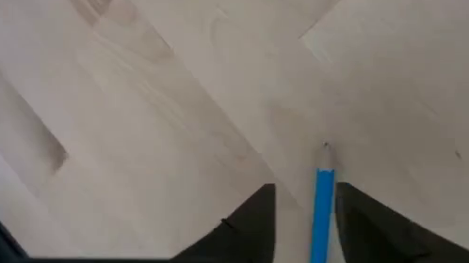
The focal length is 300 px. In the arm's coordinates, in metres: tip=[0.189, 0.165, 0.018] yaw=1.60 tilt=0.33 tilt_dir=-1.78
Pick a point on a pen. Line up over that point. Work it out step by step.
Pen: pixel (323, 218)
Going straight down, the gripper lands at: (317, 172)
Error right in the image: about 0.004 m
Error up in the image: about -0.019 m
Image right, in the arm's axes = (cos(yaw), sin(yaw)) = (cos(1.60), sin(1.60)) = (-0.029, 1.000)
Image up, in the arm's axes = (-sin(yaw), cos(yaw)) = (-1.000, -0.029)
Move = error right * image right + error up * image up = 0.004 * (-0.029, 1.000) + (-0.019) * (-1.000, -0.029) = (0.019, 0.005) m
Target = tip + move = (0.189, 0.165) + (0.019, 0.005) = (0.208, 0.170) m
Distance to move = sqrt(0.019^2 + 0.005^2) = 0.01965 m
Lined up already (within 0.02 m)? 0.01965 < 0.02, so yes
